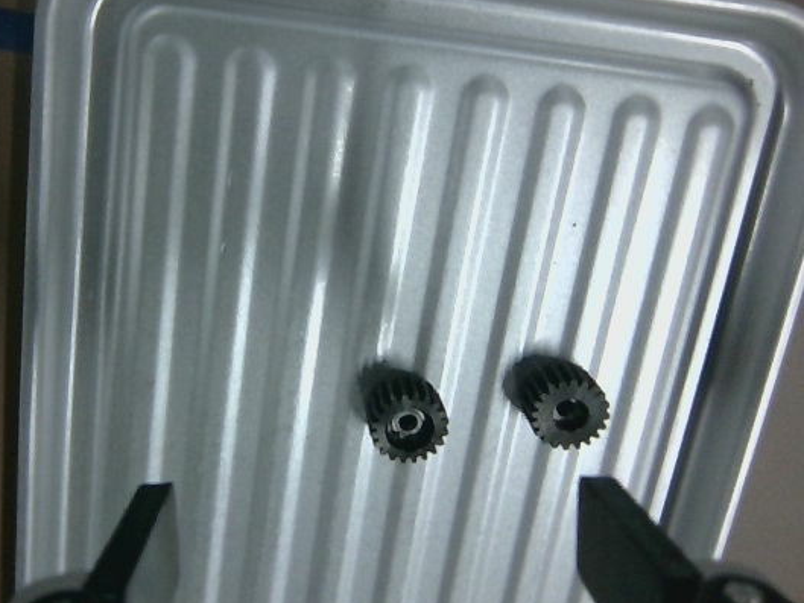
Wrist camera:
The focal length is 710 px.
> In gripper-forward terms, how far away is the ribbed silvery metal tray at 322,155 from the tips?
3.3 centimetres
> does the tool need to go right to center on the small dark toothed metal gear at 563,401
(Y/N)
Y
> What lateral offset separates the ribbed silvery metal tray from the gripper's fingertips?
1.1 centimetres left
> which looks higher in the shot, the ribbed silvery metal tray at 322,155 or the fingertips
the ribbed silvery metal tray at 322,155
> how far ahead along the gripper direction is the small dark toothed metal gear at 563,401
3.7 centimetres
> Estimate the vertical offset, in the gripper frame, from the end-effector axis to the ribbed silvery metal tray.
7.8 centimetres up
